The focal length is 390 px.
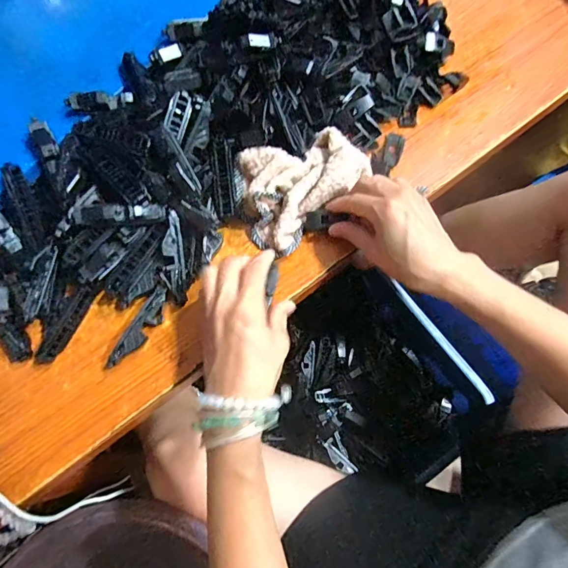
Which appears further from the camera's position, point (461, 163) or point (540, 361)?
point (461, 163)

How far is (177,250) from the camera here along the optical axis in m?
0.349

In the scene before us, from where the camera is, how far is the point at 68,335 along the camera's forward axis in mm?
353

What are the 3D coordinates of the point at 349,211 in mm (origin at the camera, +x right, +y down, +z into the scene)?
(58, -65, 351)

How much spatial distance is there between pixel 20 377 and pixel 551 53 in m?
0.651

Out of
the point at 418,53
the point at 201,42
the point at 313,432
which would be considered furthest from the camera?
the point at 313,432

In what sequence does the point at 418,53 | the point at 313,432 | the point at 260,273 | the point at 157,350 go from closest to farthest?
the point at 260,273 < the point at 157,350 < the point at 418,53 < the point at 313,432

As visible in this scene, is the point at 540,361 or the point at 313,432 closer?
the point at 540,361

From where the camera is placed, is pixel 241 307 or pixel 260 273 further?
pixel 260 273

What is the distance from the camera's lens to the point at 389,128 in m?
0.425

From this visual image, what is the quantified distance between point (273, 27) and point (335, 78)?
0.077 metres

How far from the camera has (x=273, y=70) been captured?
1.250 ft

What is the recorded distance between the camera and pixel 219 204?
14.91 inches

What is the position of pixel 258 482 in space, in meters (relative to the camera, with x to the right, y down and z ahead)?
(-0.019, 0.143, 0.285)

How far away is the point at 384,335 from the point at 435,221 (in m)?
0.393

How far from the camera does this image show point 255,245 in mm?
382

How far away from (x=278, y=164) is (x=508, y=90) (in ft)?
0.933

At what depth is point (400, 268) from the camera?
0.323 m

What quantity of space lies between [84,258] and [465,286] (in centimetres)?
32.0

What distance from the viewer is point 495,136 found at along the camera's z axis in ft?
1.401

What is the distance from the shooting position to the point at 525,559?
0.322 m

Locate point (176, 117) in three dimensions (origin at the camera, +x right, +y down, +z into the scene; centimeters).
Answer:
(-10.1, -15.5, 36.8)

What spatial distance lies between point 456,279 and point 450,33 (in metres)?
0.332
